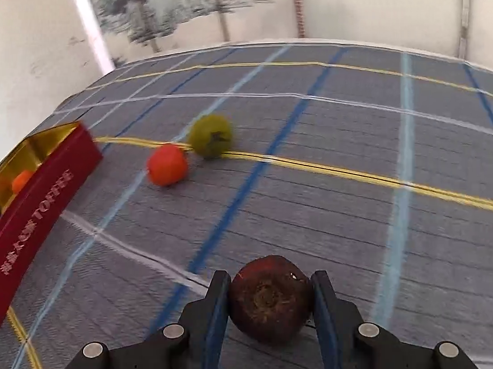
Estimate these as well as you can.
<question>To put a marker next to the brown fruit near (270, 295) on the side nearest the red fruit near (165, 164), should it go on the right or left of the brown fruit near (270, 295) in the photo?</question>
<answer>Left</answer>
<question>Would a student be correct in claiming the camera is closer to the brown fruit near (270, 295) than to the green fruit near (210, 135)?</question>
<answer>Yes</answer>
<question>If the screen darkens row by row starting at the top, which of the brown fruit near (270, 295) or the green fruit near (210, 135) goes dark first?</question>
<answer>The green fruit</answer>
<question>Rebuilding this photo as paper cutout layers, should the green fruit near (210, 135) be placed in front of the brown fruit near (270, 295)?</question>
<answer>No</answer>
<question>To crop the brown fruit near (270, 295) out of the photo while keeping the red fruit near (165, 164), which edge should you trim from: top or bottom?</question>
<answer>Bottom</answer>
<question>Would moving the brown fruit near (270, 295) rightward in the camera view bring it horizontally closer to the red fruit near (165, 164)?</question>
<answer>No</answer>
